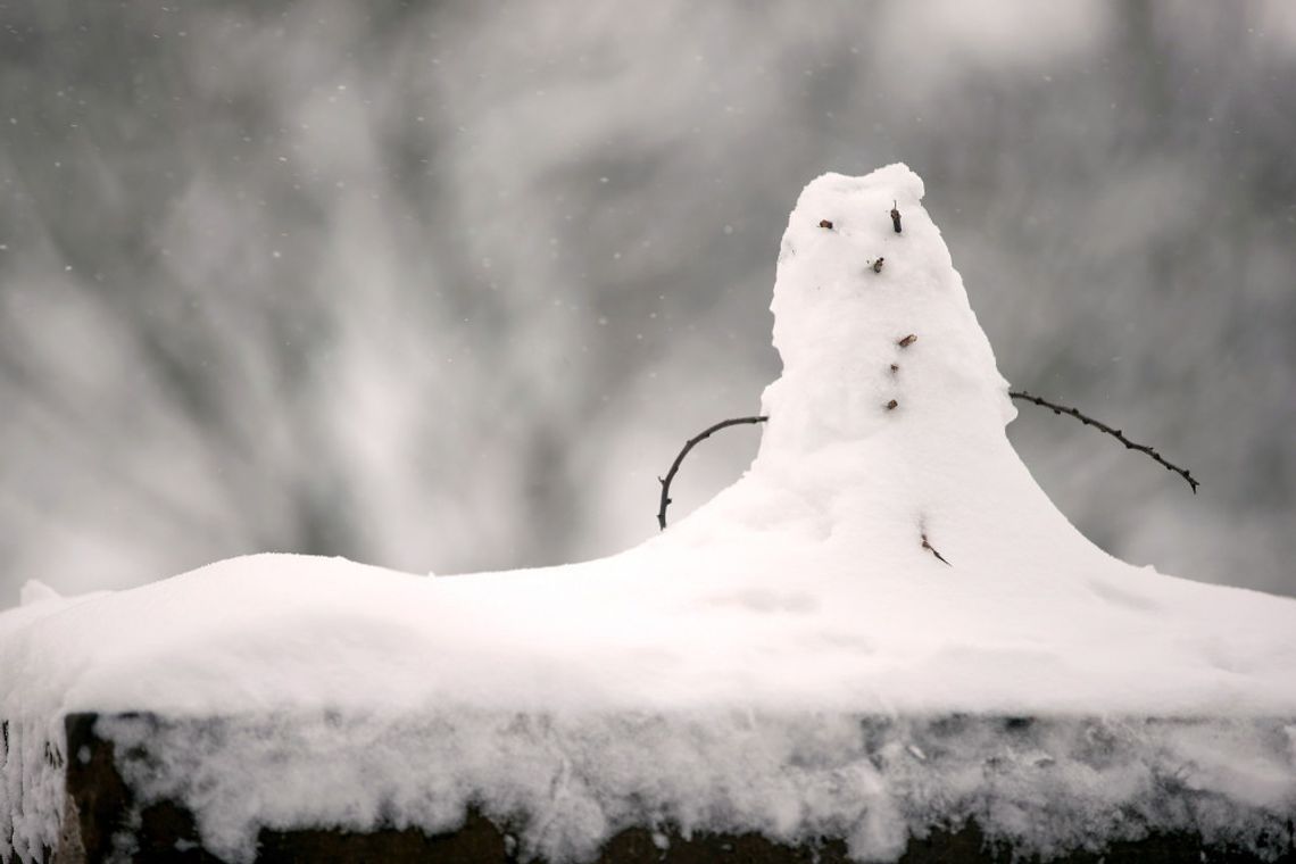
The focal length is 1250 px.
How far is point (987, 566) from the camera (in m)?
0.705
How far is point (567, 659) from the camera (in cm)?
59.6
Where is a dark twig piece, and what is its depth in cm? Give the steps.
Location: (1110, 433)
Opposite edges: (1008, 391), (1201, 483)
Size in pixels = sqrt((1201 - 1008)^2 + (483 - 391)^2) = 214 px
True size ≈ 14.0 cm
Distance = focal length * true size / size in pixels = 1250 * 14.0 / 214 = 81.8 cm
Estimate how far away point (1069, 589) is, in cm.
70.2
